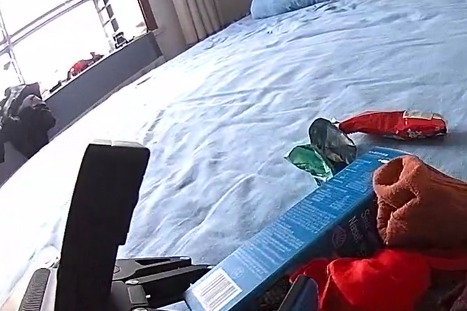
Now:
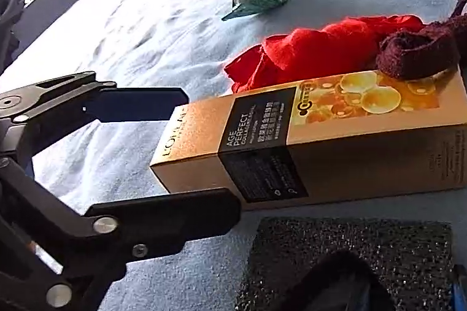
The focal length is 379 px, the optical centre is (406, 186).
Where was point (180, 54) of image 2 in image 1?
[227, 220]
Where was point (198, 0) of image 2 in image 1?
[238, 144]
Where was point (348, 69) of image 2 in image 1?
[400, 309]
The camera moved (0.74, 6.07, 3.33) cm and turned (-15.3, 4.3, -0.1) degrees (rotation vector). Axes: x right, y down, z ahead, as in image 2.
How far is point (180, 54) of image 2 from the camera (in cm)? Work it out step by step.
Same point in image 1: (227, 220)
Lens distortion: too large to triangulate
Depth by eye ≈ 27.2 cm
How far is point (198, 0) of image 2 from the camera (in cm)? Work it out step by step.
Same point in image 1: (238, 144)
Lens distortion: too large to triangulate
Depth by eye ≈ 37.6 cm
